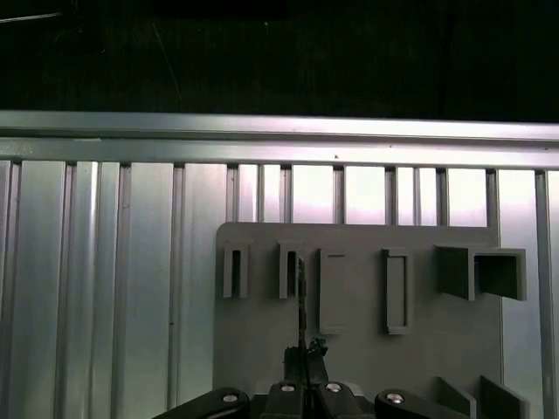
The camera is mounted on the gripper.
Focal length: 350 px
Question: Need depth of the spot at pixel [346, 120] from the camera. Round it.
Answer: Roughly 0.26 m.

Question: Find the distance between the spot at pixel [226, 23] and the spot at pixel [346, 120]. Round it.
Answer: I'd say 0.96 m.

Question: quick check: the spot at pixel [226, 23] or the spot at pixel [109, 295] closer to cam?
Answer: It looks like the spot at pixel [109, 295] is nearer.

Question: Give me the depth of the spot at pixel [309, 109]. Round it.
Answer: About 1.03 m.

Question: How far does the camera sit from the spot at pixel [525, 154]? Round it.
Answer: The camera is 0.27 m from the spot at pixel [525, 154].

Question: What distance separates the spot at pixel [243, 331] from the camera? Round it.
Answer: Roughly 0.24 m from the viewpoint.

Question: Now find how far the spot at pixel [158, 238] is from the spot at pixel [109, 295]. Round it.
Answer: Close to 0.05 m.

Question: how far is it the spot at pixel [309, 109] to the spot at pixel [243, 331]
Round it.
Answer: That's roughly 0.89 m.

